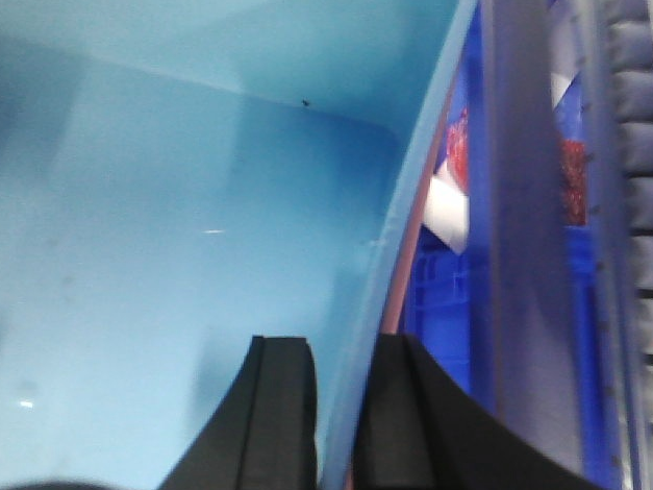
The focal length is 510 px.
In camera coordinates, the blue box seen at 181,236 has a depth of 22.2 cm.
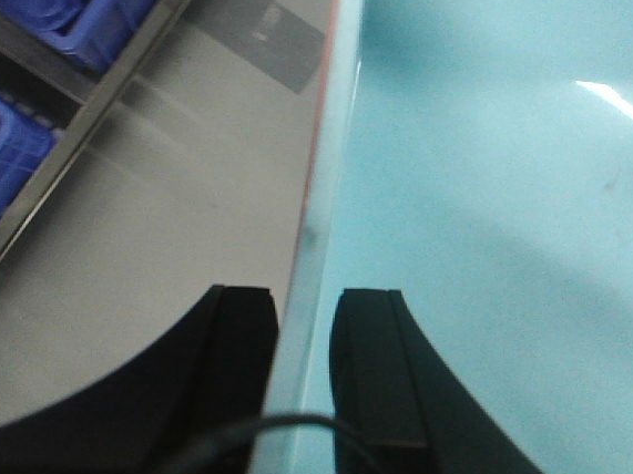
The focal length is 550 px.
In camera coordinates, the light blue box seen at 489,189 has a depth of 19.5 cm.
